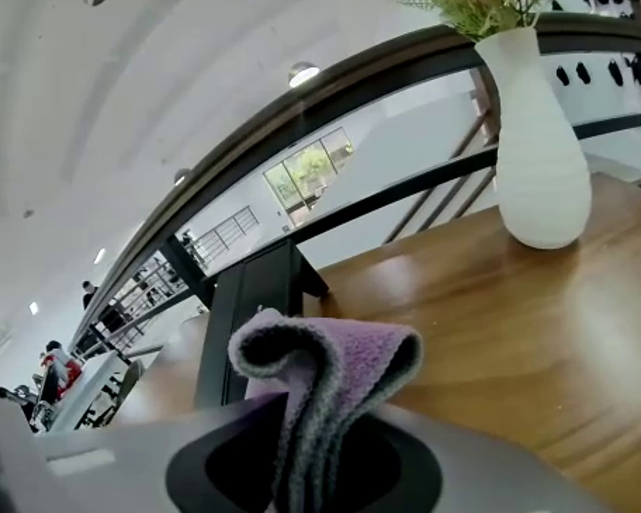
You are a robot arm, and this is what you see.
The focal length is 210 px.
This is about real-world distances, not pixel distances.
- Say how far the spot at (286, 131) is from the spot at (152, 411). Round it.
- about 61 centimeters
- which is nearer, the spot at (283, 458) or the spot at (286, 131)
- the spot at (283, 458)
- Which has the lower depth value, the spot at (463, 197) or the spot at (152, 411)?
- the spot at (152, 411)
